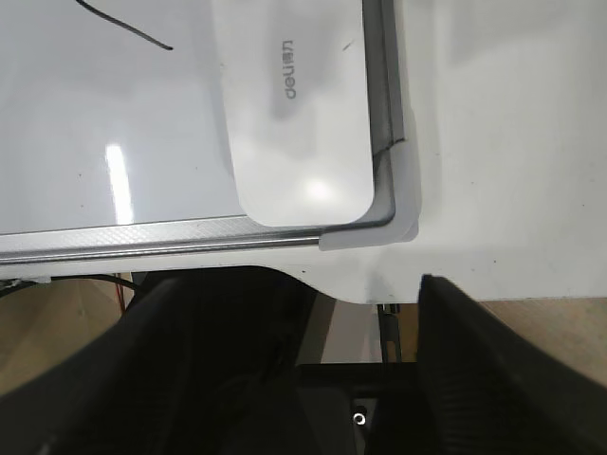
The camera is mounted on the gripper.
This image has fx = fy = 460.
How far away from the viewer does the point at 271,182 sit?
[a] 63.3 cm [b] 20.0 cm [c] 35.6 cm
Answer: [b] 20.0 cm
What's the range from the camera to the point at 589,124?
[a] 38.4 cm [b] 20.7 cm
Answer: [b] 20.7 cm
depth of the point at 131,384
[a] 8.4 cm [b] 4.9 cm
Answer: [a] 8.4 cm
